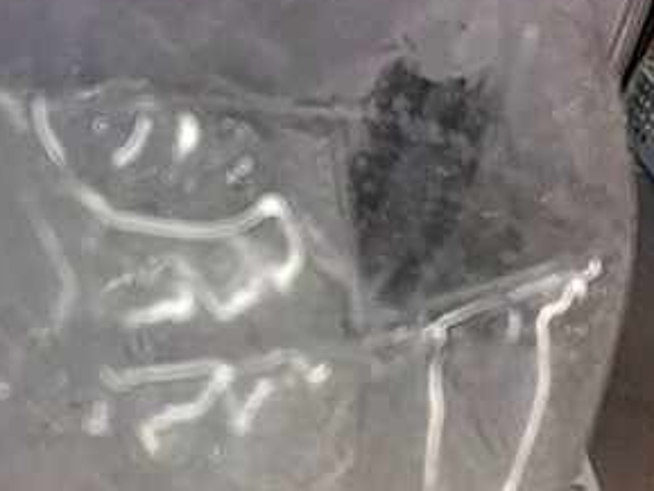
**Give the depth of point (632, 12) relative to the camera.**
Approximately 27 inches.

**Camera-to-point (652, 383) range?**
Roughly 20 inches from the viewpoint.

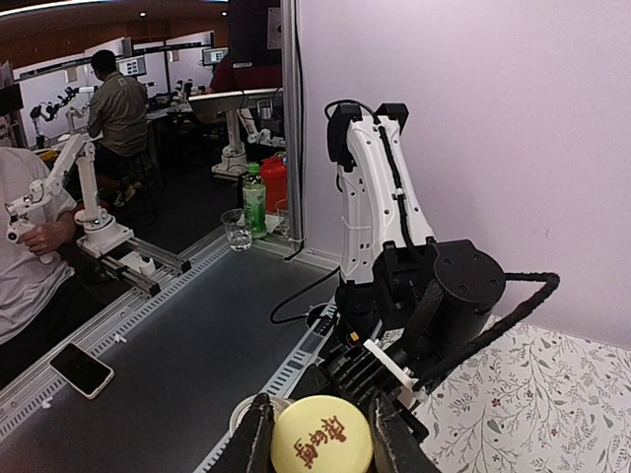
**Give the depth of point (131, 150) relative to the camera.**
Approximately 90 inches.

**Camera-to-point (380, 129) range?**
Roughly 15 inches from the viewpoint.

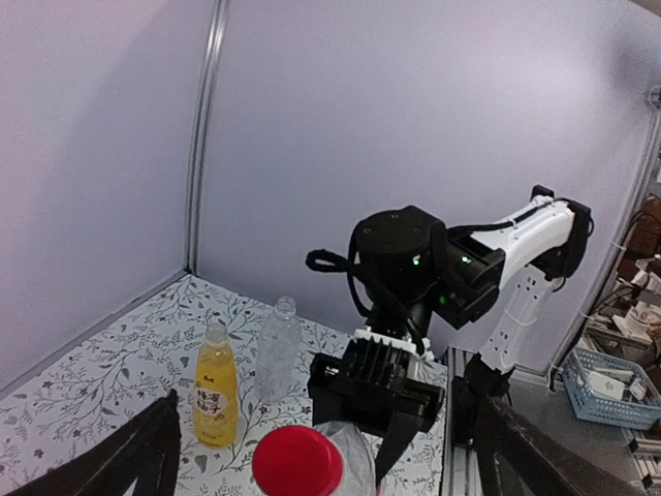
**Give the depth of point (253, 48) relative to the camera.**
Approximately 29 inches.

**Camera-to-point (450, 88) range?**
Roughly 25 inches from the viewpoint.

